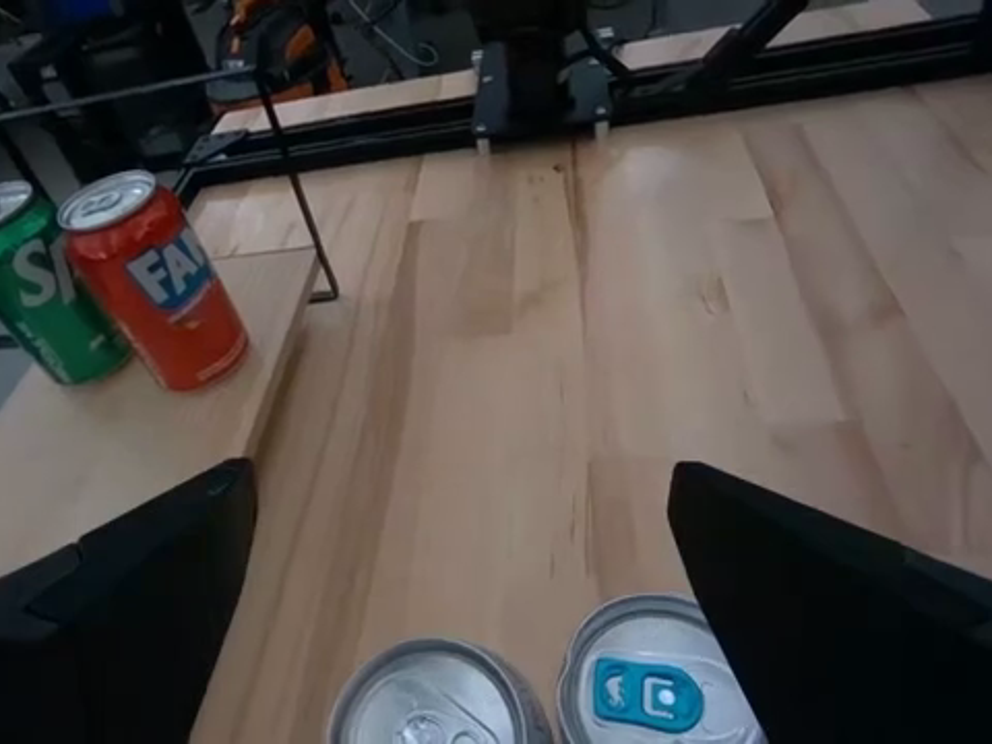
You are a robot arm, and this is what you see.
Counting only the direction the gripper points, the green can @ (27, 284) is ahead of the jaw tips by 0.277 metres.
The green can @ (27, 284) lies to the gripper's left.
